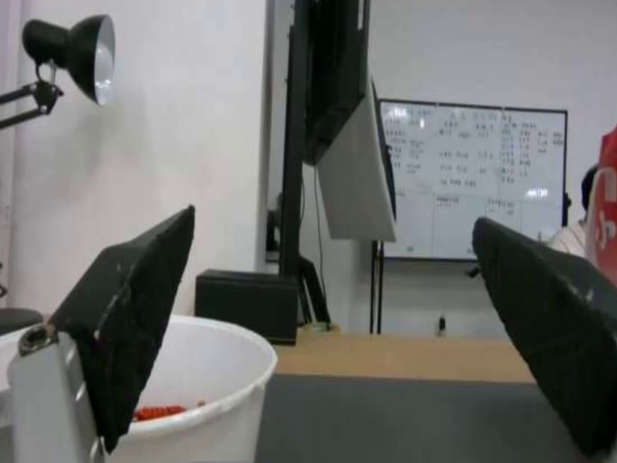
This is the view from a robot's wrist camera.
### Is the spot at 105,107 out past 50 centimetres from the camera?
yes

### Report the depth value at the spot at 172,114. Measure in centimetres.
That's 84.0 centimetres.

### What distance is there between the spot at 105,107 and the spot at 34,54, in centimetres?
Roughly 18.2 centimetres in a straight line.

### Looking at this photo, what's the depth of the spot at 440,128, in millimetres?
Roughly 2878 millimetres from the viewpoint.

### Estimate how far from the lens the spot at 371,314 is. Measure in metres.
Maybe 2.711 metres.

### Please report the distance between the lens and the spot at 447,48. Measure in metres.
About 2.905 metres from the camera.

